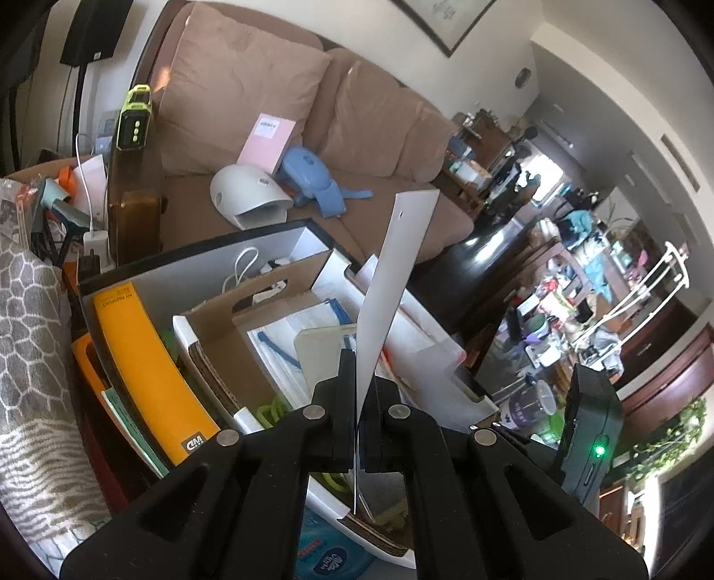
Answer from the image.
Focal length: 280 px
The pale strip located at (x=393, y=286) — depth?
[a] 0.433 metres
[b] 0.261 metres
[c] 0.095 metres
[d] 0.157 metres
c
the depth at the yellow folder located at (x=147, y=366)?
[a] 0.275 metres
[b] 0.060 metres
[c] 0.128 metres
c
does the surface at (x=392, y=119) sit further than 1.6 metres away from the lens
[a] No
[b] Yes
a
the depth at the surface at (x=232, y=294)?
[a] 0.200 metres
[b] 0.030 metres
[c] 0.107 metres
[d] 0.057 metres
a
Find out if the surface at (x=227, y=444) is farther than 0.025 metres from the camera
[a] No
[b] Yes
b
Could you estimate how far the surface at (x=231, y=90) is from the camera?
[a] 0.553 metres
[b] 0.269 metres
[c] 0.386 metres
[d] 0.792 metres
a
